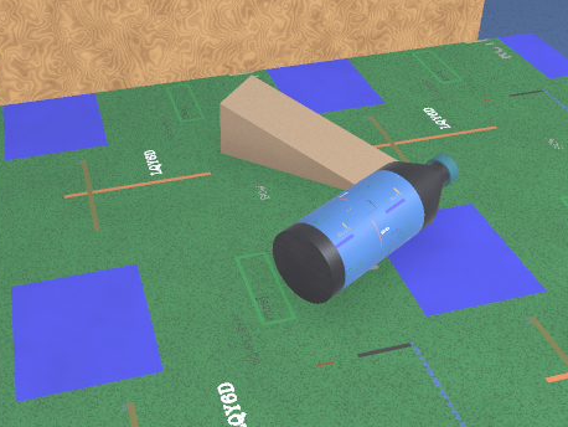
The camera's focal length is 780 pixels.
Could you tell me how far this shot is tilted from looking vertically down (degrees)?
About 52°.
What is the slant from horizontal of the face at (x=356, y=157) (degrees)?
About 19°.
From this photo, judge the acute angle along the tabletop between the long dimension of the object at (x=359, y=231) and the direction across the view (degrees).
About 47°.
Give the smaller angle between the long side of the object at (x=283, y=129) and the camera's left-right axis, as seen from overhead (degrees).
About 26°.
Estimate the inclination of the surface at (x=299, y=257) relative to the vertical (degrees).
About 0°.
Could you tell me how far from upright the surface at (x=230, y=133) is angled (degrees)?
About 0°.
